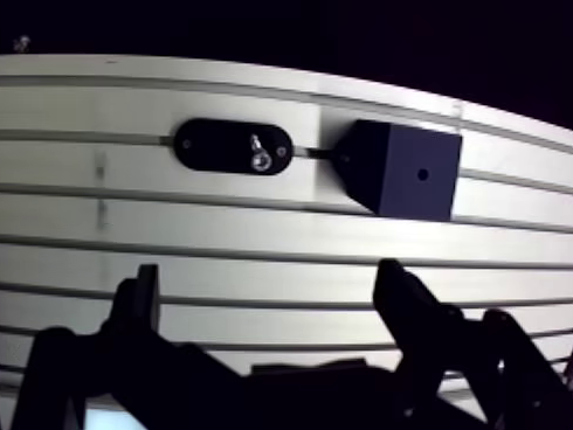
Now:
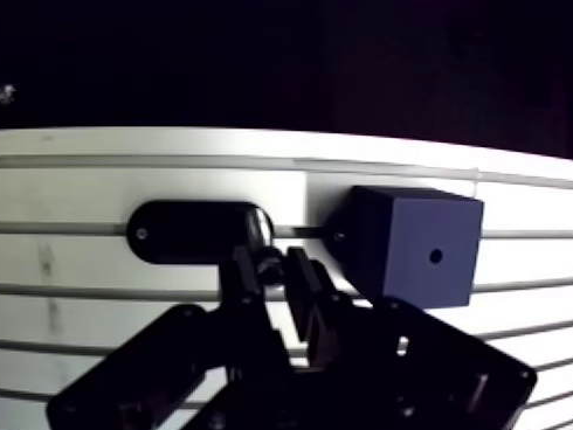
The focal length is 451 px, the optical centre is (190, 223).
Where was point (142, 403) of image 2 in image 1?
on the gripper
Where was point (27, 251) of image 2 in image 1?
[84, 157]
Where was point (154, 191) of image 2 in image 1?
[197, 111]
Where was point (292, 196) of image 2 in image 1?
[308, 124]
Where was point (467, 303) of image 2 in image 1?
[447, 218]
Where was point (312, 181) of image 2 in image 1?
[324, 113]
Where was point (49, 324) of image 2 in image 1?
[97, 223]
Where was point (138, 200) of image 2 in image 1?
[183, 118]
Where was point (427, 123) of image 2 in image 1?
[419, 76]
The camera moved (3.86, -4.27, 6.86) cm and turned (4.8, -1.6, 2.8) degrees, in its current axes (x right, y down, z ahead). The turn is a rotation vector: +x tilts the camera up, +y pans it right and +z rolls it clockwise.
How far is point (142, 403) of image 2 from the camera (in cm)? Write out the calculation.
In image 1: it moves with the camera, so can't triangulate
Estimated depth ~ 10.2 cm
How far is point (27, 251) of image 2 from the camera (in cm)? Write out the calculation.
In image 1: (84, 157)
Lens distortion: too large to triangulate
Estimated depth ~ 32.7 cm
